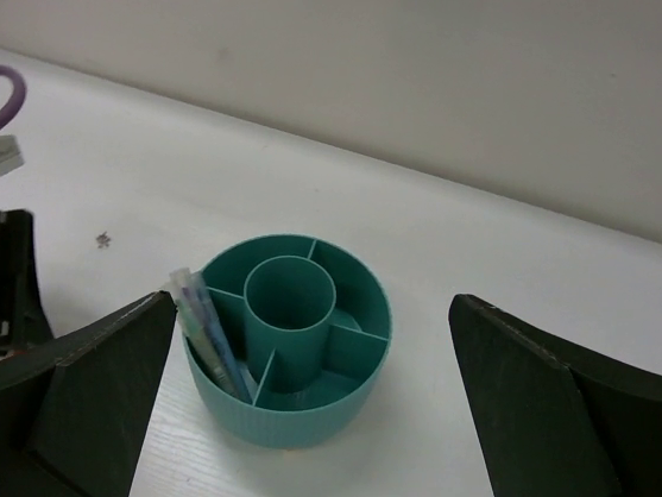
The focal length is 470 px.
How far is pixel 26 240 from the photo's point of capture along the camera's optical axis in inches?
12.44

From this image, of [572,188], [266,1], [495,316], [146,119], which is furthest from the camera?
[146,119]

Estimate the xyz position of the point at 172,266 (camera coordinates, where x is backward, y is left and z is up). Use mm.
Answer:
(-459, 157, -18)

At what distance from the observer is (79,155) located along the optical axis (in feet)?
1.804

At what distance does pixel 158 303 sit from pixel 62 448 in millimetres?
56

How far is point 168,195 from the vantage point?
0.522 m

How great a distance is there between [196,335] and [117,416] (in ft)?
0.677

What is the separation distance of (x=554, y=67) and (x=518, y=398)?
1.513ft

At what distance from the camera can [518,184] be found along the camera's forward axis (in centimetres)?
57.5

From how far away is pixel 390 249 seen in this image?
0.509 metres

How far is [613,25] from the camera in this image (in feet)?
1.403

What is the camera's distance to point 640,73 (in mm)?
449

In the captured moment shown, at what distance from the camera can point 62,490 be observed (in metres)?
0.085

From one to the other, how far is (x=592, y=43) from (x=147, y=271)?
0.476 m

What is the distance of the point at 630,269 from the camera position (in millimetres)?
530

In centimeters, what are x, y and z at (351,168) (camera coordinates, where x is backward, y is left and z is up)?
(-59.0, -2.5, 10.1)

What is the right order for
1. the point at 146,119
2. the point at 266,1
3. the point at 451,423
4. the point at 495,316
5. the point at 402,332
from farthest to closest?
the point at 146,119 > the point at 266,1 > the point at 402,332 > the point at 451,423 > the point at 495,316

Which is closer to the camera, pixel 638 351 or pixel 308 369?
pixel 308 369

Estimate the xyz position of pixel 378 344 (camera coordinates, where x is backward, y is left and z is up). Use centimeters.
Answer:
(-32.9, -3.3, -6.6)

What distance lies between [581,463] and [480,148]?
1.706 ft

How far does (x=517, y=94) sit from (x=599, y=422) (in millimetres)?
492

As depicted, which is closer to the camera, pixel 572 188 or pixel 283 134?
pixel 572 188

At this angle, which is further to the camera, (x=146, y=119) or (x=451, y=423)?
(x=146, y=119)
